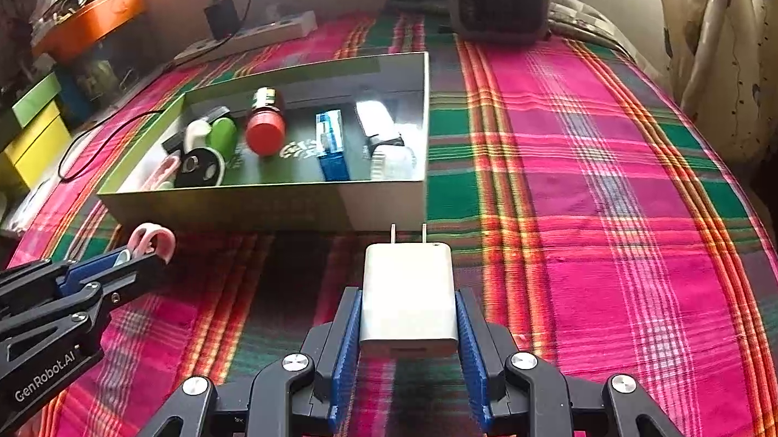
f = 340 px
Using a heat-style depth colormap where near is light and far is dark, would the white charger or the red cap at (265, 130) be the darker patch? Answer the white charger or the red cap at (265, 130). The red cap.
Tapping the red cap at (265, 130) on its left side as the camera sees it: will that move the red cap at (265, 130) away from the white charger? No.
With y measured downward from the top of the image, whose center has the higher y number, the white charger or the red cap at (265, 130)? The white charger.
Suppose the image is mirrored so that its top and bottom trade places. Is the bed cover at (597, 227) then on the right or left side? Right.
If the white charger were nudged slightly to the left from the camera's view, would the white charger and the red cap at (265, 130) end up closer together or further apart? Closer together.
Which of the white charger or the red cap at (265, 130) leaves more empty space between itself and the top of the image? The white charger.
